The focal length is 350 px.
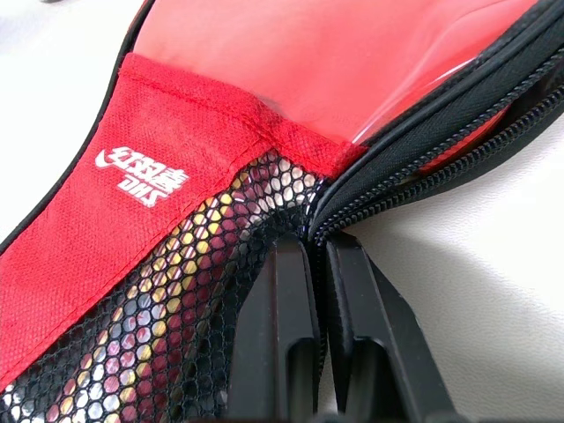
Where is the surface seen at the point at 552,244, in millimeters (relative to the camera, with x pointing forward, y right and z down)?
(91, 73, 9)

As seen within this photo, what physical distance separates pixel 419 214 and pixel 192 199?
67 millimetres

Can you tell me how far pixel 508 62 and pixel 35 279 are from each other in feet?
0.46

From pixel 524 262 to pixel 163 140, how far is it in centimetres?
11.1

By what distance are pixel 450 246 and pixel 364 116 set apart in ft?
0.14

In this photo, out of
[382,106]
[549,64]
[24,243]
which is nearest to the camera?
[549,64]

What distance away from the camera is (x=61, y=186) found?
0.14m

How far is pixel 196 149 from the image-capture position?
4.20 inches

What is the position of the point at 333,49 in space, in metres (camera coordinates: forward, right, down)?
(0.108, 0.018, -0.050)

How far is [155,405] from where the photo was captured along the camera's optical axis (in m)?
0.09

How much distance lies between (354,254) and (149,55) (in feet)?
0.38

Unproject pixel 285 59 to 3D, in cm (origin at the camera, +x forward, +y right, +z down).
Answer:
(11.3, 0.3, -4.9)

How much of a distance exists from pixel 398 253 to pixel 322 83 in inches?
2.19

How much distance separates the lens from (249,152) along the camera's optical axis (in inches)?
3.98

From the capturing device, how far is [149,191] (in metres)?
0.11

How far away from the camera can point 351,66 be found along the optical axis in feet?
0.34

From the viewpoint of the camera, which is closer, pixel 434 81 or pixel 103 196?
pixel 434 81

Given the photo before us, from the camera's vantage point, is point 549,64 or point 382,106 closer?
point 549,64

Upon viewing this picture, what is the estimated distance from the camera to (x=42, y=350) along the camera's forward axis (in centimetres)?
9.9

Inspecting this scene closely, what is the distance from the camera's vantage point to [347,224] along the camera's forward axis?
8.6cm

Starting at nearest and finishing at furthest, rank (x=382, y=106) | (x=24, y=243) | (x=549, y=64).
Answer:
(x=549, y=64), (x=382, y=106), (x=24, y=243)

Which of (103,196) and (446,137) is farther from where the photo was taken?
(103,196)

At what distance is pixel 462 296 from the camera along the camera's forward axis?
91 millimetres
